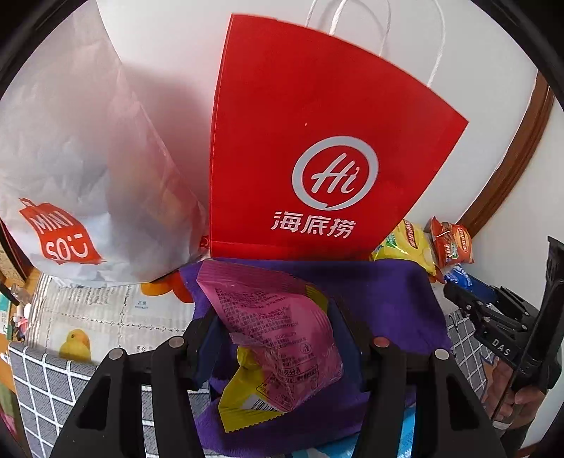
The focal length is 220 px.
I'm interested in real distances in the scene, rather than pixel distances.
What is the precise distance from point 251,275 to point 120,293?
8.23 inches

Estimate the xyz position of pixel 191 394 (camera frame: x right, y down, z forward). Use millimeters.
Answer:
(-84, 146, 162)

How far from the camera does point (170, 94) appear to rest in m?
0.177

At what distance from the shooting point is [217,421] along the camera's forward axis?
130 mm

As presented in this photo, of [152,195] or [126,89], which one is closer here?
[126,89]

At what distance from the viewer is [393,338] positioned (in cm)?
25.5

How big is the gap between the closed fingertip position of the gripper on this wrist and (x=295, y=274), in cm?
13.9

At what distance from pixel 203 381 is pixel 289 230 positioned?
18.7cm

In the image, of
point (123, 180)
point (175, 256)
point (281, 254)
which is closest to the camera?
point (123, 180)

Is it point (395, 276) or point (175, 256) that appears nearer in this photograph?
point (175, 256)

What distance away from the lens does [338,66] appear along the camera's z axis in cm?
10.6

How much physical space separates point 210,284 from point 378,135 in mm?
170

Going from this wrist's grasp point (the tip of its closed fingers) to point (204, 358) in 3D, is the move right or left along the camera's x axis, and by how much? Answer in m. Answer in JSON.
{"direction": "left", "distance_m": 0.028}

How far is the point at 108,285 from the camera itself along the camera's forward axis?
0.210m

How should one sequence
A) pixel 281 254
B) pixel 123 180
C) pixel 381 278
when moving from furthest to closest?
pixel 381 278, pixel 281 254, pixel 123 180

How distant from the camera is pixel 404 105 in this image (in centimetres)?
12.7

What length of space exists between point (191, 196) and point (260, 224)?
8.9 cm

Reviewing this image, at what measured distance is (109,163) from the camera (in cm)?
10.4

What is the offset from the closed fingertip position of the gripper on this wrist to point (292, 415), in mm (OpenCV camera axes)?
(12, 105, 6)

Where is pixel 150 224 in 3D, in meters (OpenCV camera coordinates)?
(-0.115, -0.019, 0.170)

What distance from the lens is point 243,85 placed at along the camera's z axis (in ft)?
0.369

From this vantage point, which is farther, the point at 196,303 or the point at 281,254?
the point at 281,254

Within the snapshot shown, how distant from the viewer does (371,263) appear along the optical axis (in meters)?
0.295

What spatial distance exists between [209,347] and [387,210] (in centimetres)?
22.7

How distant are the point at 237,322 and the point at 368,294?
249 millimetres

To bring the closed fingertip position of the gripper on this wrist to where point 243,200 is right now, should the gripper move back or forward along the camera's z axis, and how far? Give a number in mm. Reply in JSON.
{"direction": "forward", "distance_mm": 68}

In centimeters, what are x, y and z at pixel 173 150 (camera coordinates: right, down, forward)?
(-13.1, -11.9, 23.2)
